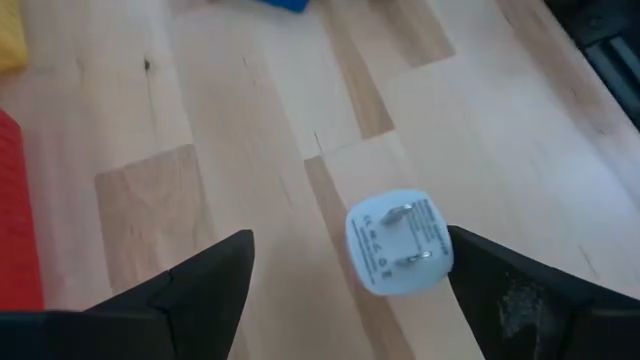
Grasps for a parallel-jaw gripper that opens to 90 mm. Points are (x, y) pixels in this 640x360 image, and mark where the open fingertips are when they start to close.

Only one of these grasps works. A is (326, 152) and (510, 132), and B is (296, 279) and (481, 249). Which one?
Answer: B

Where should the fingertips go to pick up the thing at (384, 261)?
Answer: [[345, 189], [430, 314]]

